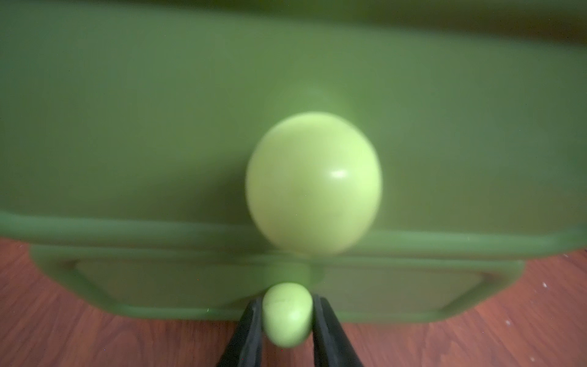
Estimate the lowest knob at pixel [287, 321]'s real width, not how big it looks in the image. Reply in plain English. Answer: About 0.019 m across.
